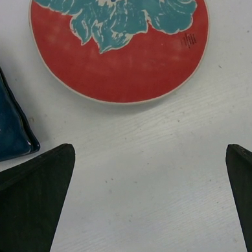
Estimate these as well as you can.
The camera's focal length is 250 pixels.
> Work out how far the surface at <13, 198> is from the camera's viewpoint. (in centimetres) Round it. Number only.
10
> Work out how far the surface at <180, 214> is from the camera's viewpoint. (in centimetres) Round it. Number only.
33
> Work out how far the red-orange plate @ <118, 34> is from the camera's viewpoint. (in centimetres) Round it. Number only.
32
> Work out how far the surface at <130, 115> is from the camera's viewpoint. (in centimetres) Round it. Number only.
34
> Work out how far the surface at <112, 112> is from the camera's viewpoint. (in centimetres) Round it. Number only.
34
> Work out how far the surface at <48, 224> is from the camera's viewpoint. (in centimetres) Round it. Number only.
12
